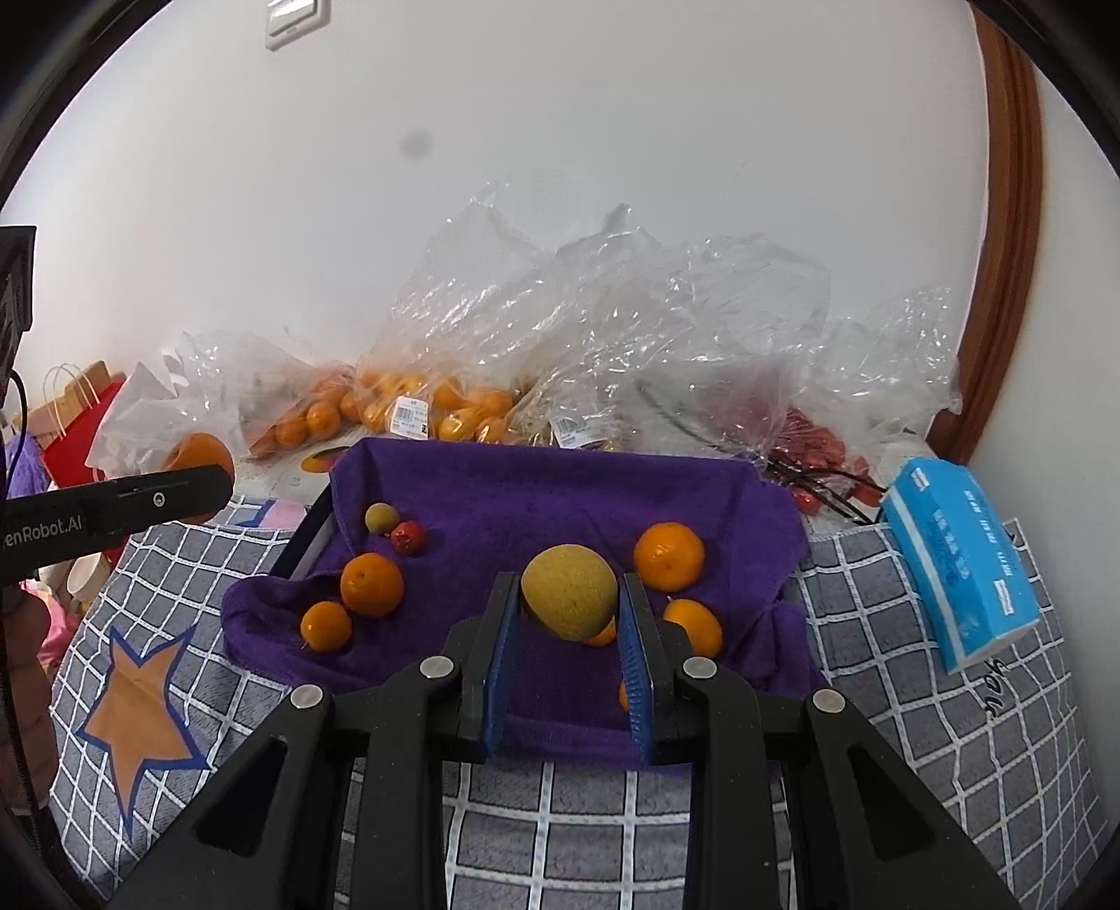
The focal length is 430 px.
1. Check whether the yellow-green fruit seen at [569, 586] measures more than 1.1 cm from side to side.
Yep
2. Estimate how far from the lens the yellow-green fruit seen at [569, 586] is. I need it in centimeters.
10.6 cm
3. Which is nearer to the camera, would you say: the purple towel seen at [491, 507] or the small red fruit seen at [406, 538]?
The small red fruit
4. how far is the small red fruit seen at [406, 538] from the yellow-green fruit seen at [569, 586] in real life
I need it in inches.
8.0 in
